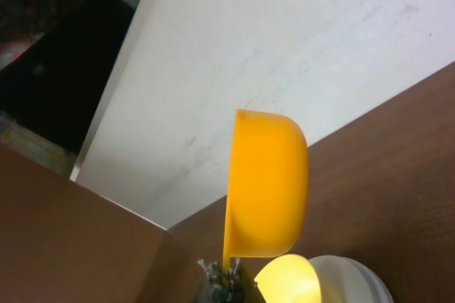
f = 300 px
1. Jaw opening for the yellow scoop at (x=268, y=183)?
Approximately 0.029 metres.
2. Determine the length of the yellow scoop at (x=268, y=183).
Approximately 0.054 metres.
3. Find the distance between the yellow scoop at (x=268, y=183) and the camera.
Approximately 0.105 metres.
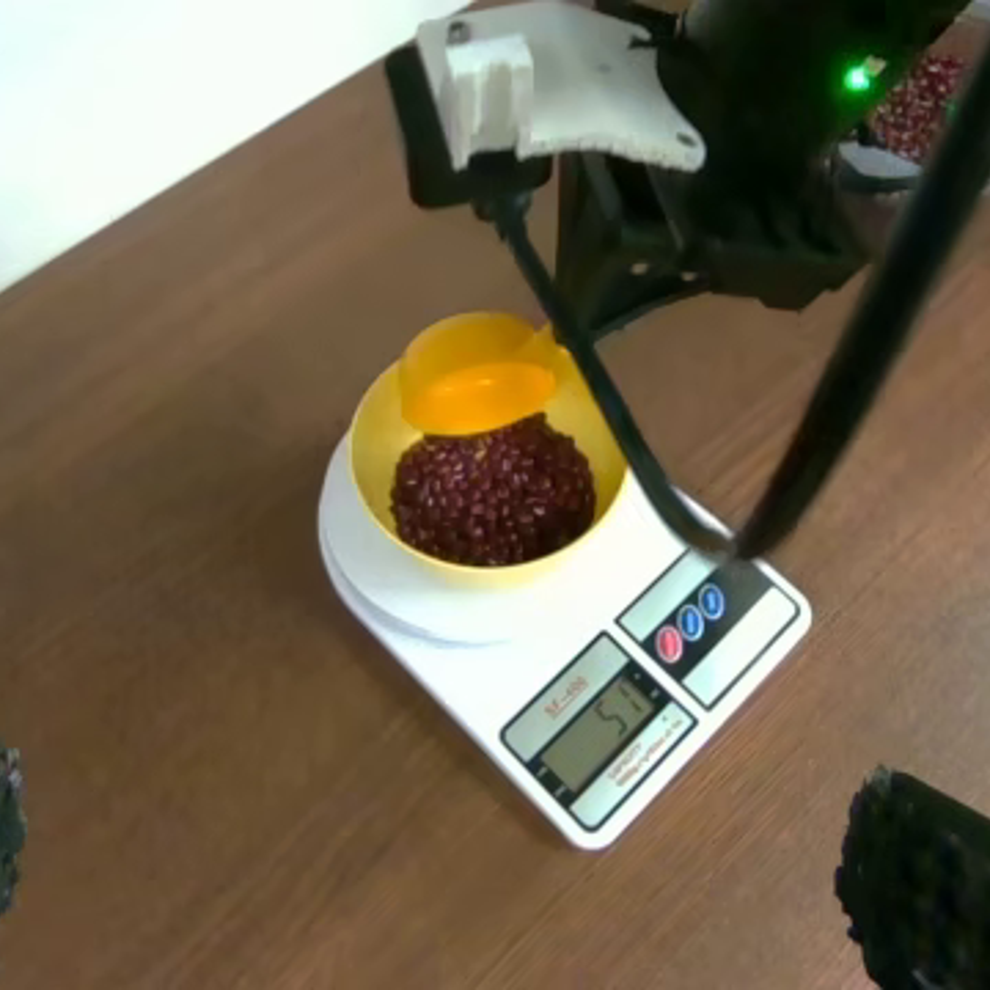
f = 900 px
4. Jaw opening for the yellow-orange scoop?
Approximately 0.063 metres.
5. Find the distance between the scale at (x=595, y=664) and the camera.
Approximately 0.391 metres.
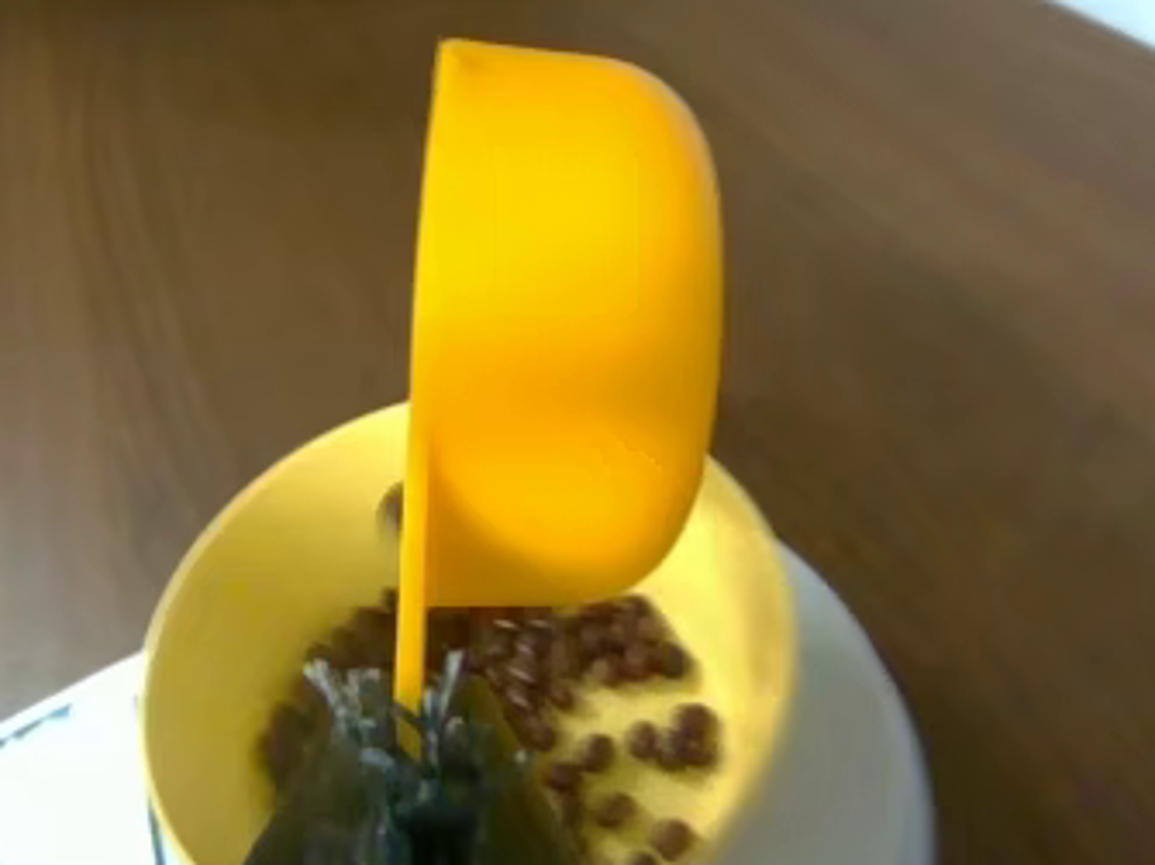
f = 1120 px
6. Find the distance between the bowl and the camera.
Approximately 0.243 metres.
